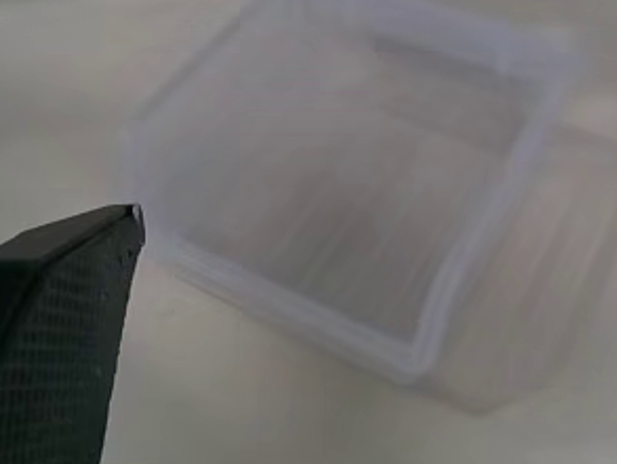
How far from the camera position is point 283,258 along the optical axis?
0.247 m

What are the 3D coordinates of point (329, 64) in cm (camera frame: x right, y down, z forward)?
(0.7, -6.1, 30.0)

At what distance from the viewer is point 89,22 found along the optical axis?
325 millimetres

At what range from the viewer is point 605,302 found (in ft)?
0.750

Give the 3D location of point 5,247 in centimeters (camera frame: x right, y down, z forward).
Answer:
(-2.9, 0.1, 8.4)

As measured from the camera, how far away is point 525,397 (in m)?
0.211

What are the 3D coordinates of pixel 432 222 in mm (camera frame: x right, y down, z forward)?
(37, -3, 252)

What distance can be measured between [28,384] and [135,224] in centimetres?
3.2

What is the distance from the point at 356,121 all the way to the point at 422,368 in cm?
9.6

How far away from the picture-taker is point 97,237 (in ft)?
0.294

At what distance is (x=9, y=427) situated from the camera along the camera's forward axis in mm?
68

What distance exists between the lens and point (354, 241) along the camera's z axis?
9.82 inches

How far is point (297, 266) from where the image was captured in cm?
24.4

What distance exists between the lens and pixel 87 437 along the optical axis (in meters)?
0.086

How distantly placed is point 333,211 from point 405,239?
0.080ft
